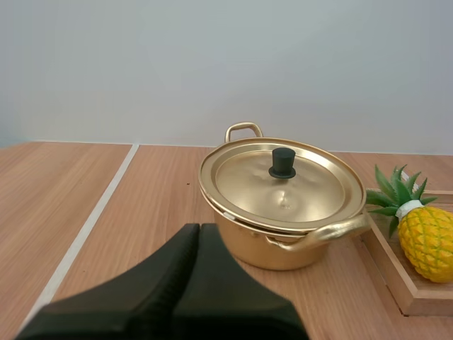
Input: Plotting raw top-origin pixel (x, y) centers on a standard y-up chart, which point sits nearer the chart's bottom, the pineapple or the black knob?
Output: the black knob
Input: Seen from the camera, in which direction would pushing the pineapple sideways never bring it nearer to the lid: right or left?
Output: right
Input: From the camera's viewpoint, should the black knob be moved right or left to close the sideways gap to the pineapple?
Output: right
